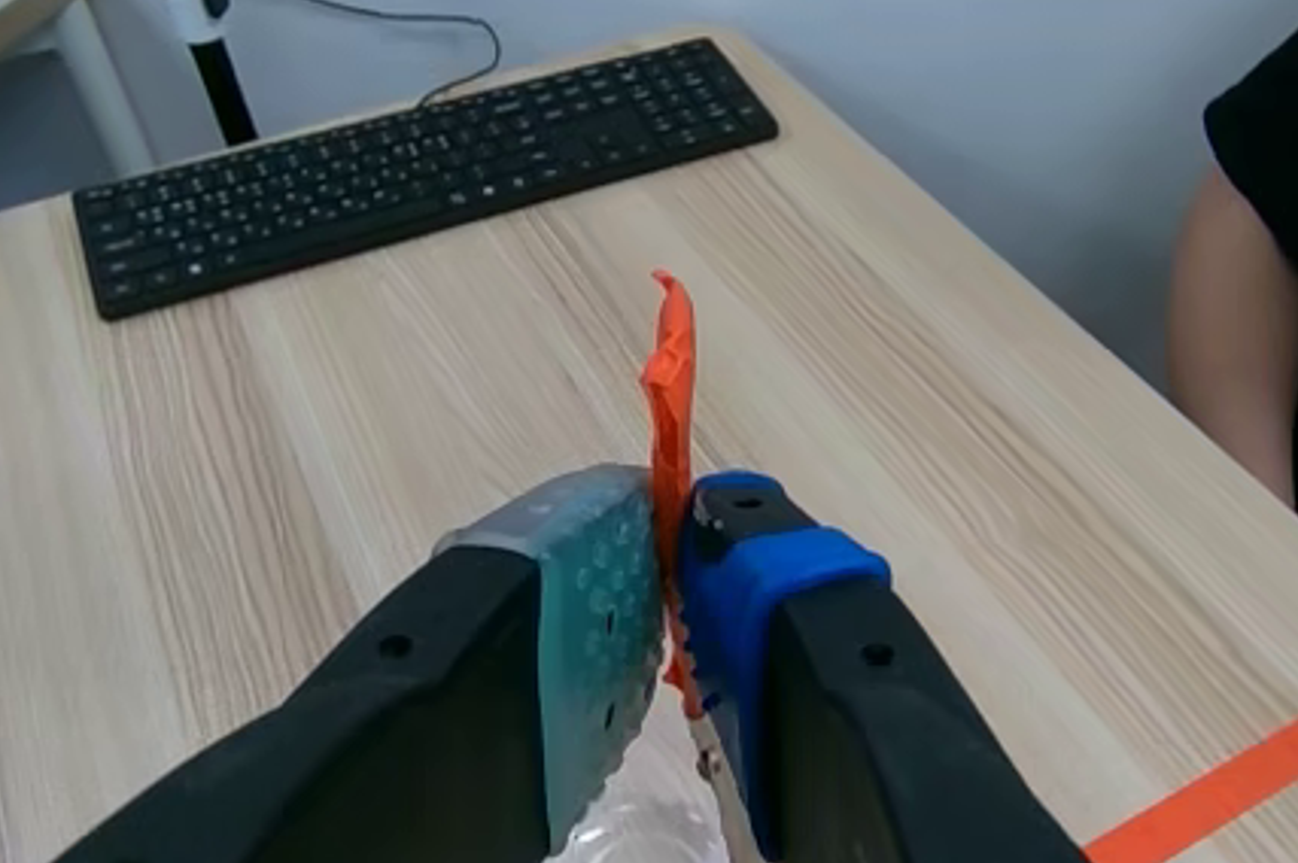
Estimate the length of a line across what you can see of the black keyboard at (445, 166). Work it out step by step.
Physical size ≈ 41.4 cm
Endpoints: (85, 258), (748, 90)
Apparent size = √((748 - 85)² + (258 - 90)²) = 684 px
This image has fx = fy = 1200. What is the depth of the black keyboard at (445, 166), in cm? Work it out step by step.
Depth = focal length × physical size / apparent size = 1200 × 41.4 / 684 = 72.6 cm
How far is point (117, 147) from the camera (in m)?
1.046
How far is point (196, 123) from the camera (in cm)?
106.2
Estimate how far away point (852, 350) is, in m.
0.641
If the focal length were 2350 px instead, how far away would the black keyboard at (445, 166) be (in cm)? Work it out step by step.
Depth = focal length × physical size / apparent size = 2350 × 41.4 / 684 = 142.2 cm
